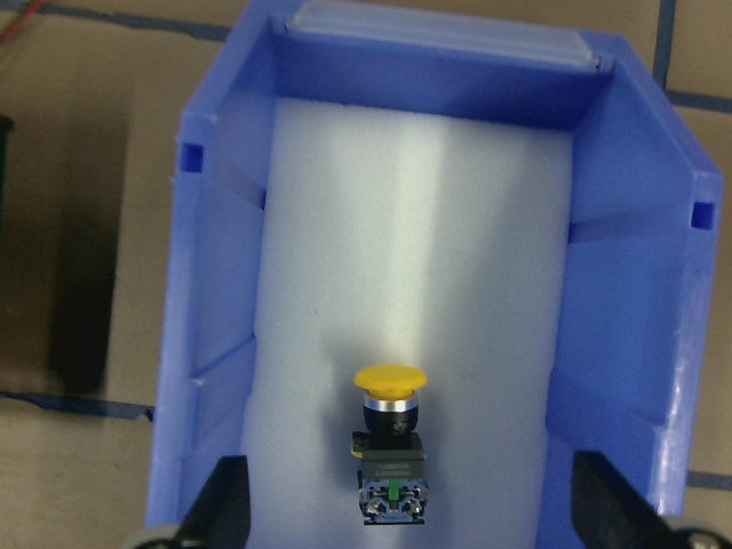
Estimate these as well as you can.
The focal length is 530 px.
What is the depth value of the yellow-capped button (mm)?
280

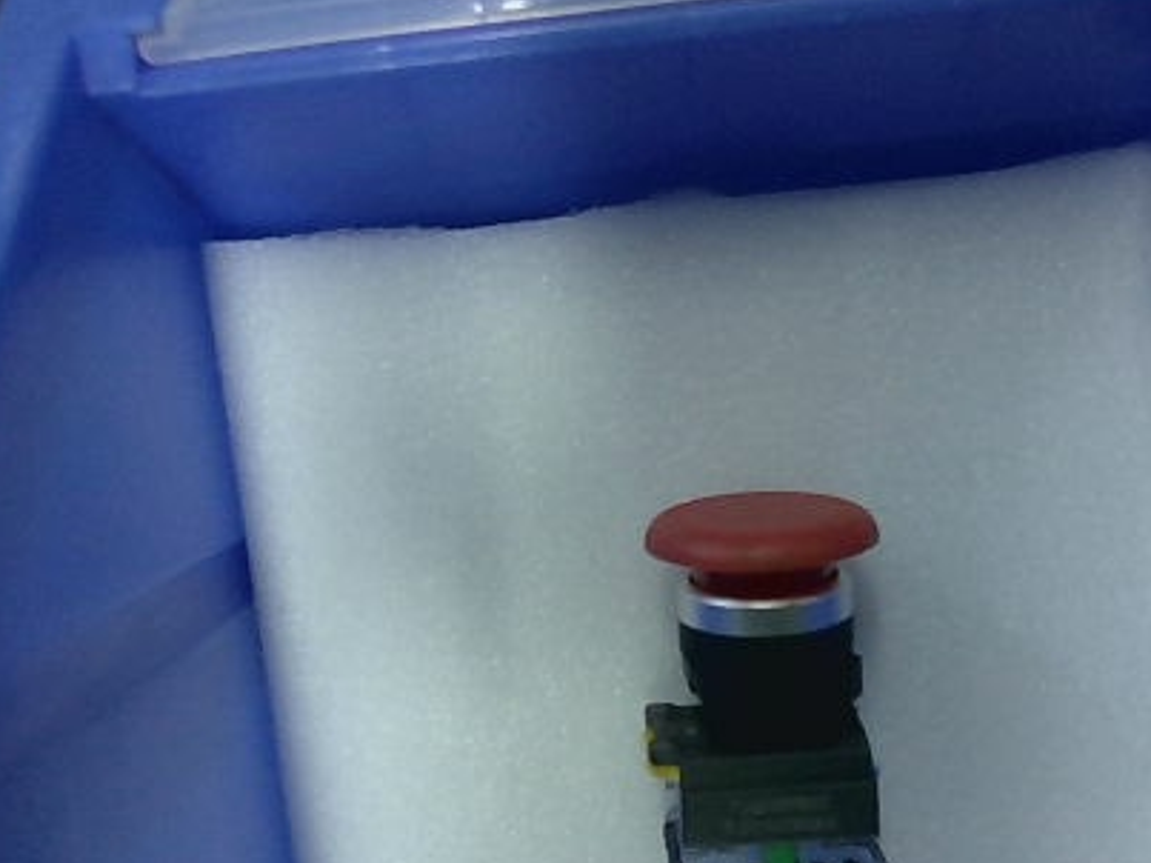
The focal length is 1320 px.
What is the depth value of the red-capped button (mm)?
205

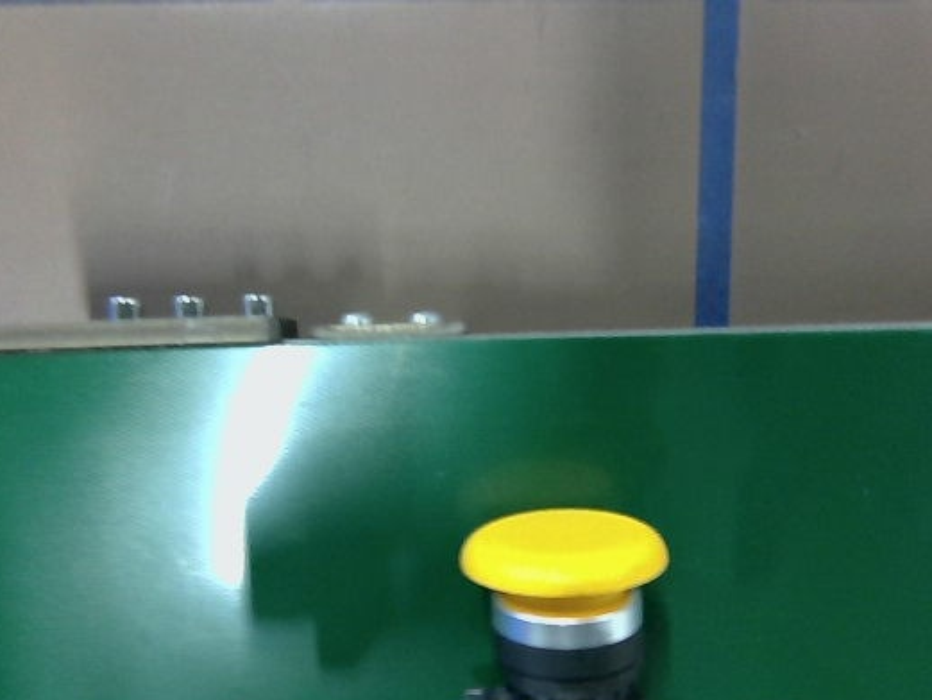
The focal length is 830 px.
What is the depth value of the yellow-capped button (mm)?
164

